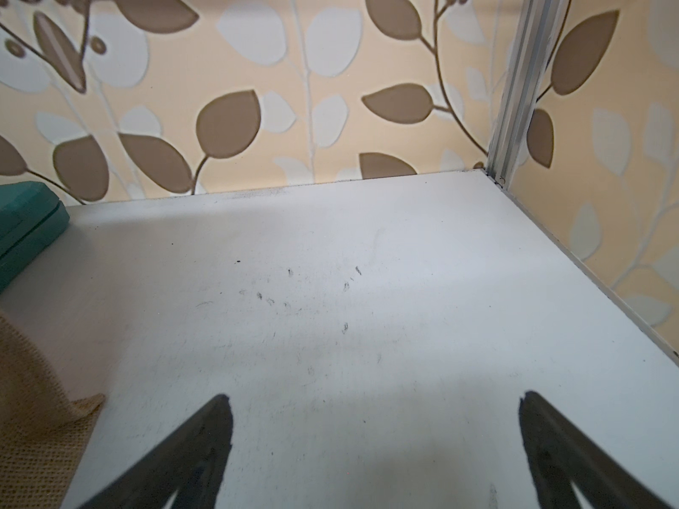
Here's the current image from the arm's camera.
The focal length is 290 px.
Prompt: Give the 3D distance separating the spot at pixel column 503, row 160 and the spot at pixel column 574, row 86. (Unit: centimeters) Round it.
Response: Just about 13 centimeters.

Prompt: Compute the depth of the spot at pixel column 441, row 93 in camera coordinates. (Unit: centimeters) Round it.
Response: 40 centimeters from the camera.

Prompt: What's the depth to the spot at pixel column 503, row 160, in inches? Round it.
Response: Its depth is about 17 inches.

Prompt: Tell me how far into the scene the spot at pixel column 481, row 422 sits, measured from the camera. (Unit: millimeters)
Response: Maybe 179 millimeters.

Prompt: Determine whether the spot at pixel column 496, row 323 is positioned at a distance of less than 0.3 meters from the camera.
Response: Yep

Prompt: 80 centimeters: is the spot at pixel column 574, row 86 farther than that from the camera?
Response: Nope

